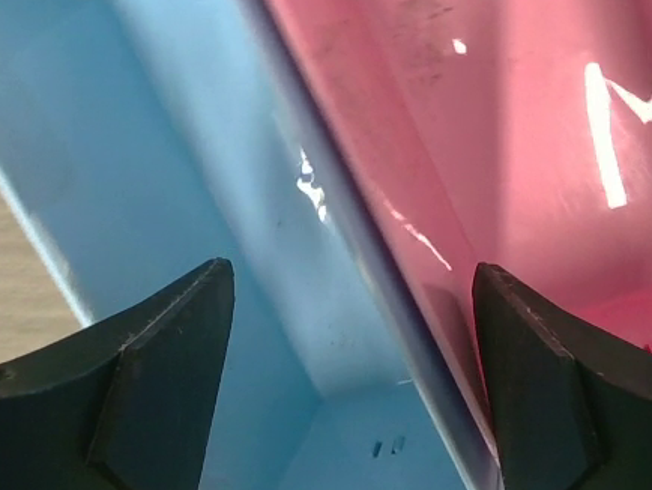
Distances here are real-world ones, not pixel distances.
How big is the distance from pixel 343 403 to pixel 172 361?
0.107 m

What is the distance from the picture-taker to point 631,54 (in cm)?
15.2

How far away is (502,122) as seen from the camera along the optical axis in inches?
6.68

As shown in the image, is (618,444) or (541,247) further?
(541,247)

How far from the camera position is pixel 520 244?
0.181 meters

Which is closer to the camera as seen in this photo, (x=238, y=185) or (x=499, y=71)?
(x=499, y=71)

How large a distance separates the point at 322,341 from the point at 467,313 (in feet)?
0.229

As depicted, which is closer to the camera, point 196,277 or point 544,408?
point 544,408

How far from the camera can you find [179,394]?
0.364 feet

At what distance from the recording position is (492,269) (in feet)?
0.445

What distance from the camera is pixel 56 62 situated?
158mm

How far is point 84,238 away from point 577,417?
121 mm

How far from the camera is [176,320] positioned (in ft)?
0.353

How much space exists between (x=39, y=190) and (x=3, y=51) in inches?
1.43

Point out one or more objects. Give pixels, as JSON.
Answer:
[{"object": "blue bin", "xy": [179, 148]}]

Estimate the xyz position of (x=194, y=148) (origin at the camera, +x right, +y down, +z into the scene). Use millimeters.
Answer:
(-42, -32, 192)

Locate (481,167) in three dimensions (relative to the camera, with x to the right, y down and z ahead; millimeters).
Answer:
(47, -24, 175)

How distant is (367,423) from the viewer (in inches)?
7.20
